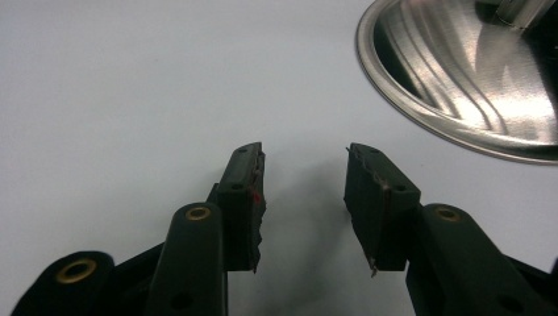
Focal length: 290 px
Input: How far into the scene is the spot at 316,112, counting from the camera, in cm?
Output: Approximately 13.9 cm
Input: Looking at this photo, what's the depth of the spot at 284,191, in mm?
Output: Approximately 118 mm
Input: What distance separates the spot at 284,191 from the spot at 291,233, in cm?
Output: Approximately 1.8 cm
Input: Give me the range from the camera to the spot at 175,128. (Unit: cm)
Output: Approximately 13.8 cm
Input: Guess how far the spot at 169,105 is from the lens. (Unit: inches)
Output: Approximately 5.7 in
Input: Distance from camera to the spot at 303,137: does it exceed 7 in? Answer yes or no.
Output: No
